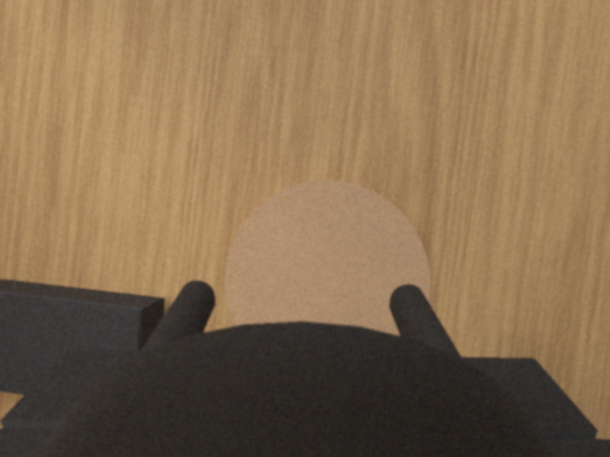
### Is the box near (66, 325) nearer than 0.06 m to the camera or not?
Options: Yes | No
No

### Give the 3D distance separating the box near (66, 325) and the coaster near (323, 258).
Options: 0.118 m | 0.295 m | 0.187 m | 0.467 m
0.118 m

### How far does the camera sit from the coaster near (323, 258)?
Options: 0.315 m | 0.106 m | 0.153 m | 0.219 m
0.153 m

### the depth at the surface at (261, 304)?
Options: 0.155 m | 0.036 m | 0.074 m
0.155 m

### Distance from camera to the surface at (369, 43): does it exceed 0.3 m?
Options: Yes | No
No

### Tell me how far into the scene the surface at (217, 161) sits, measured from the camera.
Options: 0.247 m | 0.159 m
0.159 m

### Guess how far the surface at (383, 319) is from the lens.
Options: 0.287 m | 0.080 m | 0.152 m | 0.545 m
0.152 m

